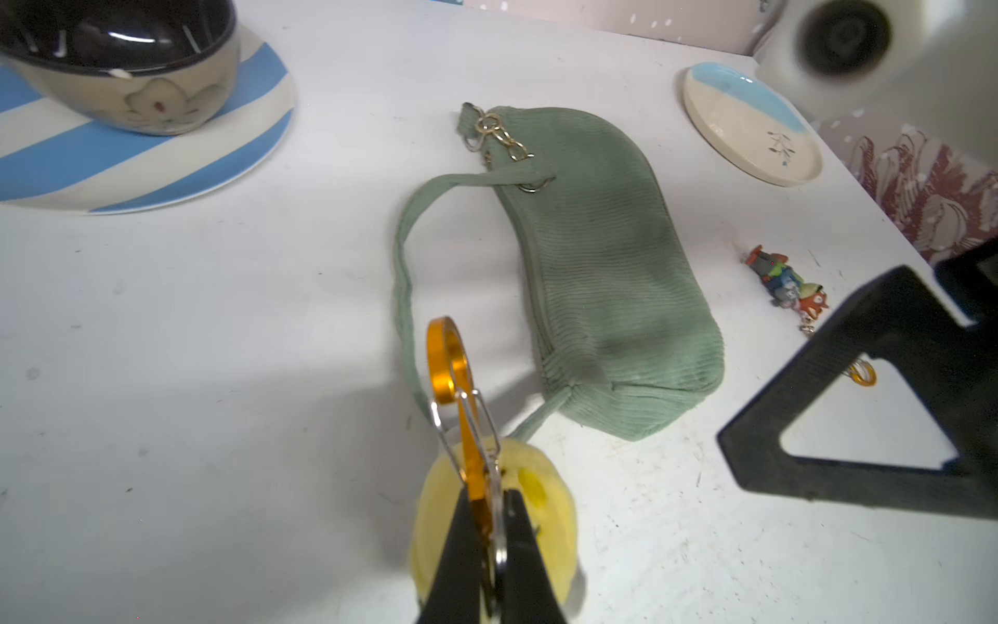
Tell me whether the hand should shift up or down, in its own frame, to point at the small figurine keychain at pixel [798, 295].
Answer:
down
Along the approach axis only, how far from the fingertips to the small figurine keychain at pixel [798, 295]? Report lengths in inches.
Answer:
9.0
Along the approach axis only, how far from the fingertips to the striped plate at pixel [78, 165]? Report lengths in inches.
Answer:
5.8
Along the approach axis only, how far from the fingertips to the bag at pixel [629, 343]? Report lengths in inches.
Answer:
6.1
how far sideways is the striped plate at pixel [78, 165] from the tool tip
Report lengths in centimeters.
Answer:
23.5 left
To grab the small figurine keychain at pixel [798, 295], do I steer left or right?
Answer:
right
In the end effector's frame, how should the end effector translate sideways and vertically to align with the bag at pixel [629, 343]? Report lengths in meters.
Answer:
0.100 right, 0.052 down
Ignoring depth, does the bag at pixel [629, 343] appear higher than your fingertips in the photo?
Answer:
yes
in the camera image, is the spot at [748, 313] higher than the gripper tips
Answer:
yes
